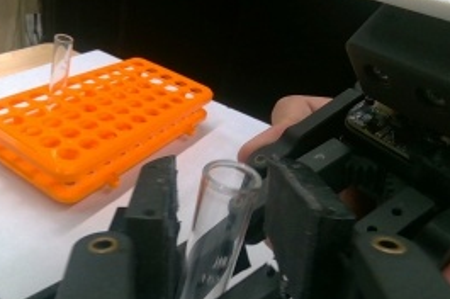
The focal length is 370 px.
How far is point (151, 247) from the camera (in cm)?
7.7
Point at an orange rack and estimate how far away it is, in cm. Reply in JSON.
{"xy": [72, 135], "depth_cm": 32.8}
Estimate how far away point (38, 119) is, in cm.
32.8
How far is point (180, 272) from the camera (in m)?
0.105
